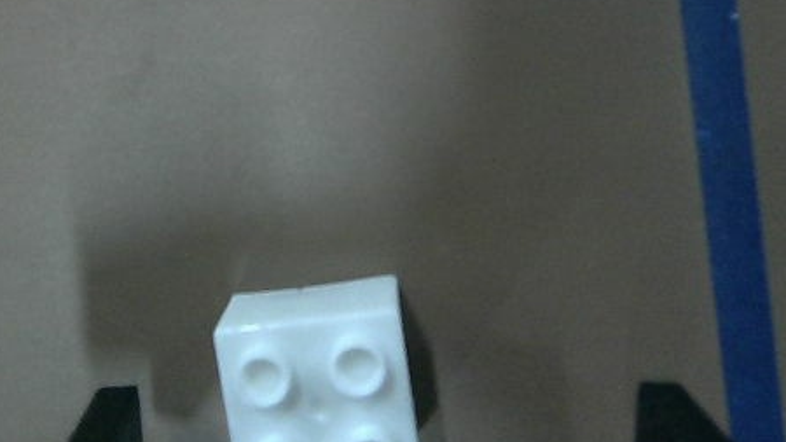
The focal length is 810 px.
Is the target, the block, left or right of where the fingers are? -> Left, no doubt.
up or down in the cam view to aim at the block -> It's up.
